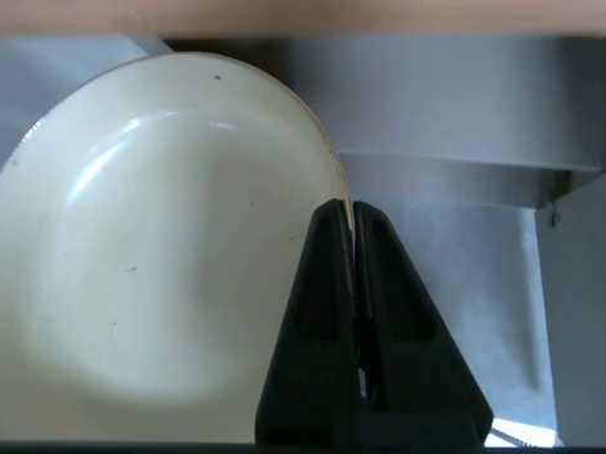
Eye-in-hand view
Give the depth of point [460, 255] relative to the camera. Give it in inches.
34.8 inches
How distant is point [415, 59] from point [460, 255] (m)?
0.471 metres
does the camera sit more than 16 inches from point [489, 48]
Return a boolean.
True
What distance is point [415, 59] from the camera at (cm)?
56.2 centimetres
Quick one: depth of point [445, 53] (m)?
0.551 metres
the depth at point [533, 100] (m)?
0.509 metres
